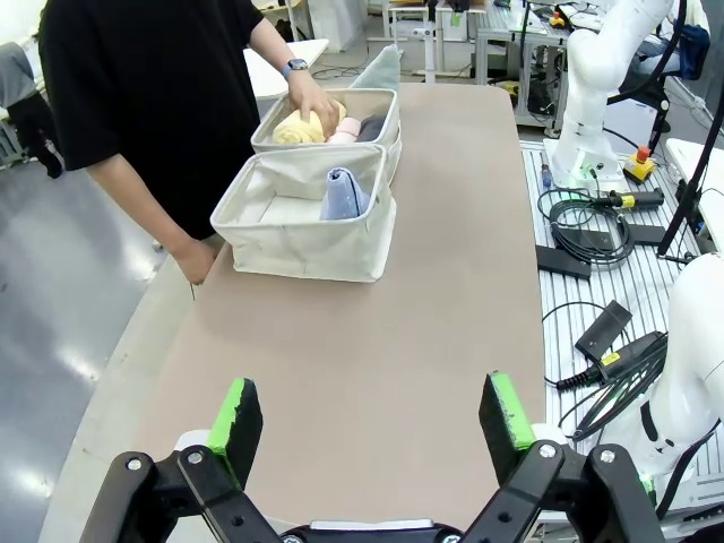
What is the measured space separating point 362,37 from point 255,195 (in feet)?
14.428

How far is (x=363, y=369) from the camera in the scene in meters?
0.589

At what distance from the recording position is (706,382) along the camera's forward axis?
0.319m

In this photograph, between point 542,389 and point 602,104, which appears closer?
point 542,389

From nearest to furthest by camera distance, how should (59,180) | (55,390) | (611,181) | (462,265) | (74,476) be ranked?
1. (462,265)
2. (611,181)
3. (74,476)
4. (55,390)
5. (59,180)

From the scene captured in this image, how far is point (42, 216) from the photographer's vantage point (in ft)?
8.738

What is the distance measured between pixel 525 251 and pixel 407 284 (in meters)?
0.226

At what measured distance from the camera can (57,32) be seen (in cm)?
45.7

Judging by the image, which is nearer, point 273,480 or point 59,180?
point 273,480

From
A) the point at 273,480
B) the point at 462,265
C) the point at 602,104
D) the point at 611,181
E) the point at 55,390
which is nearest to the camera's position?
the point at 273,480

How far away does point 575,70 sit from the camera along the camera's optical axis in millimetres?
822

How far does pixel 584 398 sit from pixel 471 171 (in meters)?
0.523

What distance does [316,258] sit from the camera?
2.195ft

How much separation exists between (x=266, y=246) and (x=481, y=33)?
2.193 meters

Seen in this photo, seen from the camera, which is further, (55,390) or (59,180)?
(59,180)

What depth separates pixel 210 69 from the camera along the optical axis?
0.708 m

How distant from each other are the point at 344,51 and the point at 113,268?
3345 mm

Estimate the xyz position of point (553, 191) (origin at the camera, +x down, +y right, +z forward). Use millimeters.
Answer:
(-224, 519, 997)

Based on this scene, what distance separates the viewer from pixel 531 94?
2.406m

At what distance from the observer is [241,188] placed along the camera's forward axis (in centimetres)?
76.0

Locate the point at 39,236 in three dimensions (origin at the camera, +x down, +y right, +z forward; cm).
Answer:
(-30.0, -249.4, 248.7)

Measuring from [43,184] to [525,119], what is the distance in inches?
163.95

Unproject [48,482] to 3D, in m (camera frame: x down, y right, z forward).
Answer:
(0.935, -1.408, 1.286)
